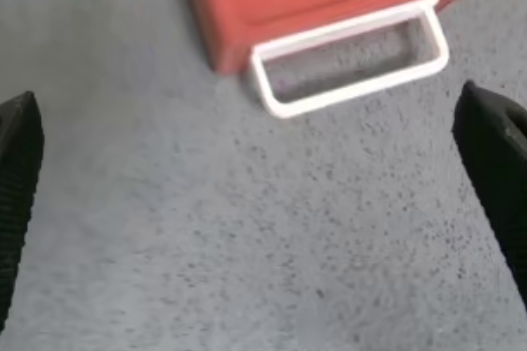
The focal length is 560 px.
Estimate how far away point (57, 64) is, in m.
0.453
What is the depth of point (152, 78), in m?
0.455
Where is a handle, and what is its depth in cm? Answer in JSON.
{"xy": [290, 45], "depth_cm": 41.5}
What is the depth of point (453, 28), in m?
0.478
